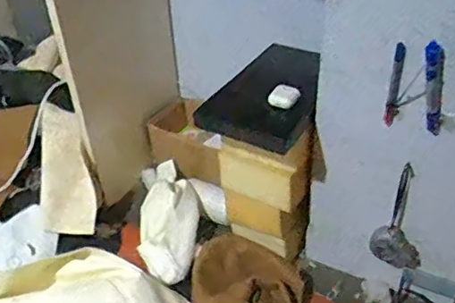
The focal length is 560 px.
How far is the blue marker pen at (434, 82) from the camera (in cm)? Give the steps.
Edges: (434, 40), (434, 135)
Physical size across the view ≈ 13.5 cm
Size in the image = 135 - 40 = 95 px
Depth = focal length × physical size / size in the image = 560 × 13.5 / 95 = 79.6 cm
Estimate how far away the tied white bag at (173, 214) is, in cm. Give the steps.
Edges: (172, 159), (166, 284)
Physical size across the view ≈ 25.6 cm
Size in the image = √((172 - 166)² + (284 - 159)²) = 125 px
Depth = focal length × physical size / size in the image = 560 × 25.6 / 125 = 114.7 cm
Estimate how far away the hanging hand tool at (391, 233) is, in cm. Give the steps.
Edges: (405, 163), (414, 269)
Physical size across the view ≈ 18.3 cm
Size in the image = √((414 - 405)² + (269 - 163)²) = 106 px
Depth = focal length × physical size / size in the image = 560 × 18.3 / 106 = 96.7 cm
